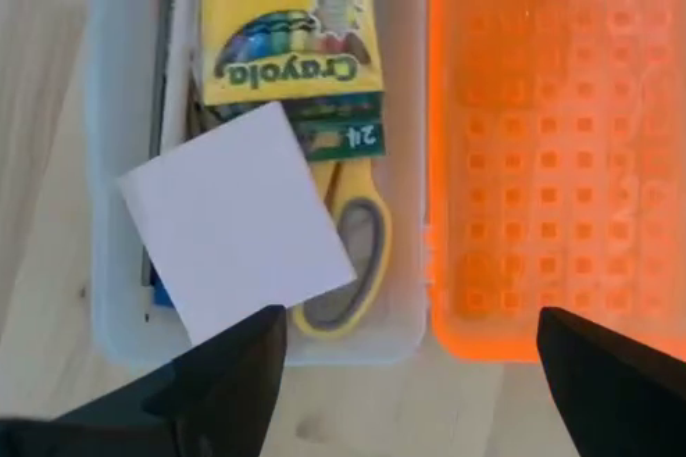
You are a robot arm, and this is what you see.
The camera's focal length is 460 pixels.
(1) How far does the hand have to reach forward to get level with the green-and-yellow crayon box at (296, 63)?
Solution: 9 cm ahead.
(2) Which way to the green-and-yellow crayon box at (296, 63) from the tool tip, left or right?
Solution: Pretty sure it's left.
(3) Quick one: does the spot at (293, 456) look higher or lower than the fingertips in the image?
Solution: In the image, the spot at (293, 456) appears lower than the fingertips.
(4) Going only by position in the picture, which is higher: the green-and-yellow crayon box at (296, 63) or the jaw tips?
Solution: The green-and-yellow crayon box at (296, 63) is higher in the picture.
